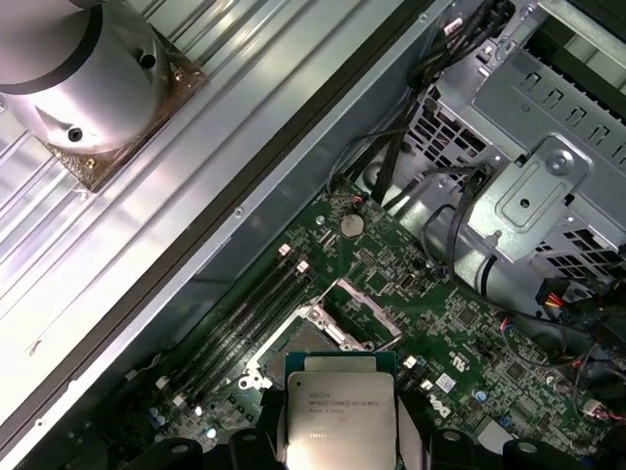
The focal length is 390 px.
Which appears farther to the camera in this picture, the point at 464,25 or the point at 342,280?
the point at 342,280

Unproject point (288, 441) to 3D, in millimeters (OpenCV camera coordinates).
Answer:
(-9, 75, 143)

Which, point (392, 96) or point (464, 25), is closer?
point (464, 25)

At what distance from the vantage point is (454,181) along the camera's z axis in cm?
34.6

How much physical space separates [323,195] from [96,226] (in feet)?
0.74

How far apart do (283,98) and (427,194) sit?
16.8 centimetres

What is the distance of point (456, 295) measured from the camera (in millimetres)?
327

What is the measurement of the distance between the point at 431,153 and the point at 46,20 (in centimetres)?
29.9

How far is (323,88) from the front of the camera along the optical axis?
19.5 centimetres

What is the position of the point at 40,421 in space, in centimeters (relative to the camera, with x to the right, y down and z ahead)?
(-12.9, 8.6, 18.1)

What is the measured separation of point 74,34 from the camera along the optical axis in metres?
0.27

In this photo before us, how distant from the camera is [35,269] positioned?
0.37m

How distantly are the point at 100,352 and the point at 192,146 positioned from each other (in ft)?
0.80

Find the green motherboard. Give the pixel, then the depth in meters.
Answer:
(469,323), 0.324 meters

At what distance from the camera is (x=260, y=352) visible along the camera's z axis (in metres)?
0.33

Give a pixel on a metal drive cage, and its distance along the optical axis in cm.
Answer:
(548, 185), 25.2 cm

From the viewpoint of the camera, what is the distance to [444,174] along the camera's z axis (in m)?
0.35

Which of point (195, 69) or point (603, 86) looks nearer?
point (603, 86)

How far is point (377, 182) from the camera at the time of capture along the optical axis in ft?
1.15
